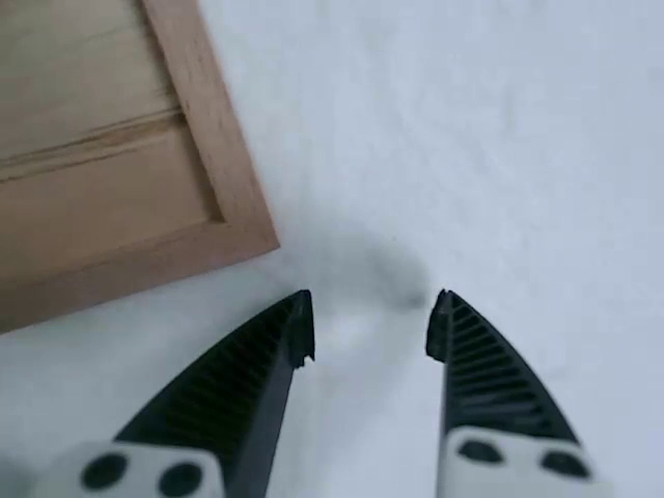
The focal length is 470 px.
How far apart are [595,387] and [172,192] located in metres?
0.141

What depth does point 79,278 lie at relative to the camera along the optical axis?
0.117m

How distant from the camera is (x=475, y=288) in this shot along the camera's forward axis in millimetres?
136

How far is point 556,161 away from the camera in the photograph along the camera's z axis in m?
0.129

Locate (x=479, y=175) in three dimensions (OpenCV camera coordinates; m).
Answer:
(0.041, -0.018, 0.127)

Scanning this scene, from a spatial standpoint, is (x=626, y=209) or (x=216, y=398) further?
(x=626, y=209)

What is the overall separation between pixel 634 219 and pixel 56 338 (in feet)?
0.532

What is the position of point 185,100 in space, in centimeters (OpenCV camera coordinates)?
(-3.2, -3.2, 10.7)

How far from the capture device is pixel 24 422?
127mm

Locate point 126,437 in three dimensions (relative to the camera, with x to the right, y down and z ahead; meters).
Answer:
(-0.035, 0.034, 0.082)

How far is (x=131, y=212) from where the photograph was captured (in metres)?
0.115

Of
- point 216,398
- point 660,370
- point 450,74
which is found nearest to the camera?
point 216,398

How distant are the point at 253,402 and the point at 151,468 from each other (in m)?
0.022

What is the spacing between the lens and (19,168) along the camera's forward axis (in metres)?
0.109

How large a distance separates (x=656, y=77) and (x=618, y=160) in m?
0.023

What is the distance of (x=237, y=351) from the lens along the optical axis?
10.5 cm

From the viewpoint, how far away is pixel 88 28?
104mm

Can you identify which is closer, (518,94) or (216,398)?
(216,398)

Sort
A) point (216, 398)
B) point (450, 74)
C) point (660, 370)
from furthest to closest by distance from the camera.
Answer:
point (660, 370) > point (450, 74) > point (216, 398)

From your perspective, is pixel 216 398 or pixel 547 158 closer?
pixel 216 398

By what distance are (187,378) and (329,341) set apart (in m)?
0.048

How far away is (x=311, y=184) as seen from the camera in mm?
122

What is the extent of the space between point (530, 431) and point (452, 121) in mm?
76
